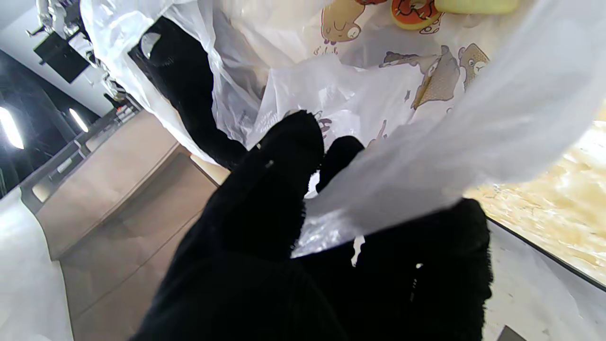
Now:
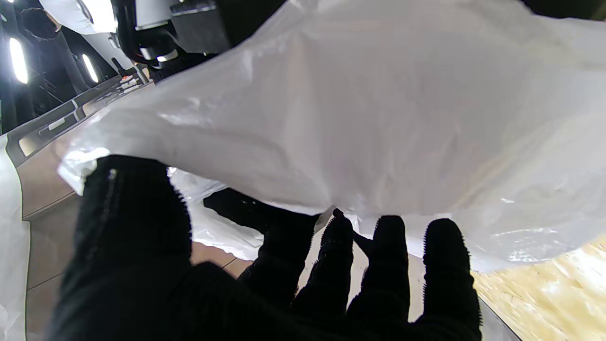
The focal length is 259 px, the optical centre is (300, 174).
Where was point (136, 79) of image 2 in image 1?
[131, 108]
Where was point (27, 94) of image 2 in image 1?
[25, 158]
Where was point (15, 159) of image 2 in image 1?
[32, 206]
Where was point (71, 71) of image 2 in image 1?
[61, 127]
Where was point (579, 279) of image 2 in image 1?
[585, 160]
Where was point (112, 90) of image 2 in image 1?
[111, 123]
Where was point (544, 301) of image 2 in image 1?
[562, 200]
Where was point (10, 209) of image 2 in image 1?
[37, 253]
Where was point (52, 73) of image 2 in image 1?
[44, 134]
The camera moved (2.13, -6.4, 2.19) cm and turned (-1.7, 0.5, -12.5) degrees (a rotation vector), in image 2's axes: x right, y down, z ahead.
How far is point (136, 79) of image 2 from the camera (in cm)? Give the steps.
In image 1: (131, 108)
Lens distortion: small
Corrected for the turn = (131, 108) rotated by (1.7, -0.5, 12.5) degrees = (146, 63)
Shift in y = 63 − 79 = -16 px
Pixels from centre = 63 − 174 = -111 px
Depth = (focal length × move down − pixels from centre × move ahead) ÷ shift = (259 × (-6.4) − (-111) × 2.19) ÷ (-16) = (-1657.6 − (-243.09)) ÷ (-16) = -1414.51 ÷ (-16) = 88.4 cm
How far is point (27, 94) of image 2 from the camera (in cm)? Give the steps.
In image 1: (25, 158)
Lens distortion: too large to triangulate
Depth by eye ≈ 345.4 cm
